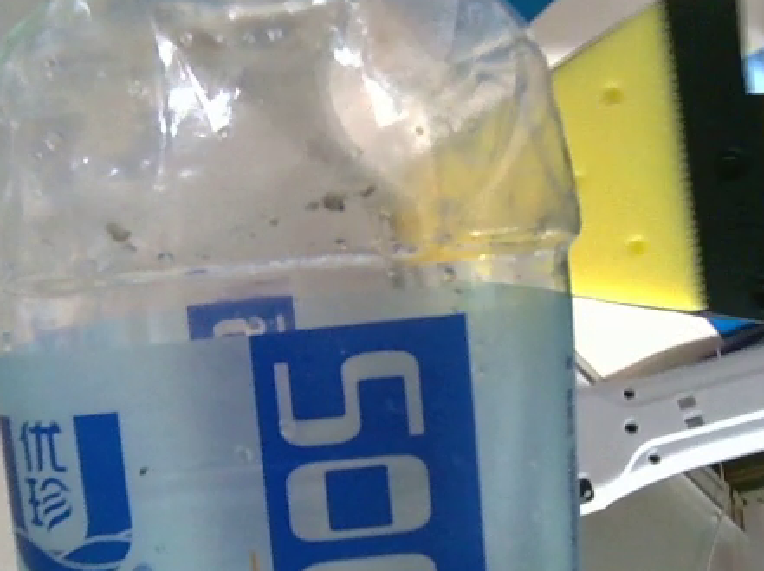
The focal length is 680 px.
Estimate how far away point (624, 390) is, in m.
0.347
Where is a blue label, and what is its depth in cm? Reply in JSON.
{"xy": [366, 426], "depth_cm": 5.7}
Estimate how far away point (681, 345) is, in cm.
66.9
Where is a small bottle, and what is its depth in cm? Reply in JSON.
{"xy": [271, 224], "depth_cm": 6.1}
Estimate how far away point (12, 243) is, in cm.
6.6
